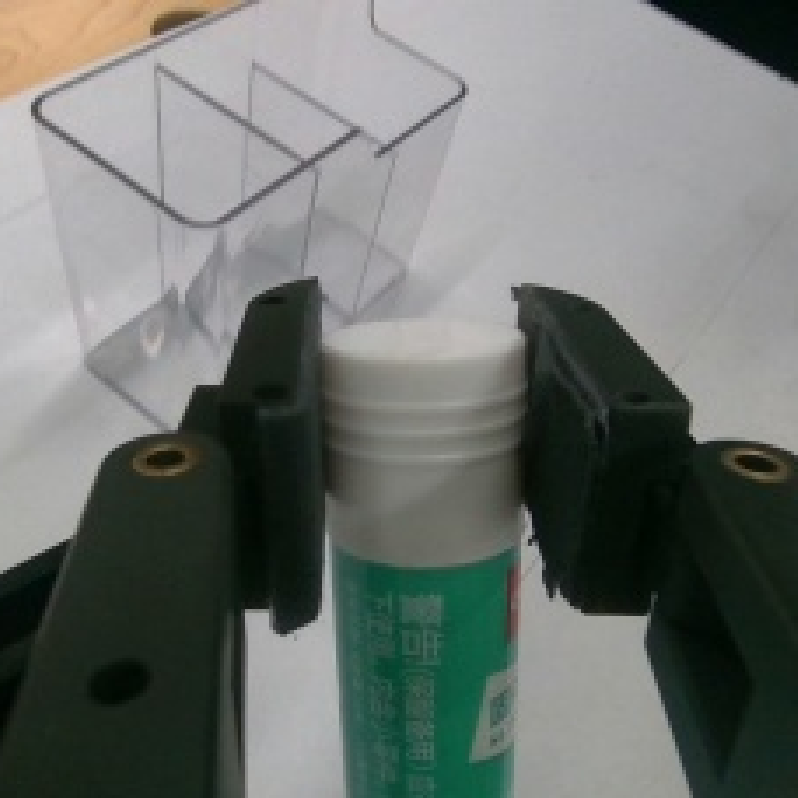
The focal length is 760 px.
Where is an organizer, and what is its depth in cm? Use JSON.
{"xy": [246, 145], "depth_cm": 25.6}
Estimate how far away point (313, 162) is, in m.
0.191
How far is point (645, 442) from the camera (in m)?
0.082
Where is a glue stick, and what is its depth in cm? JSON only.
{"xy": [421, 376], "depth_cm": 9.8}
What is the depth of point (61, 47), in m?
0.398
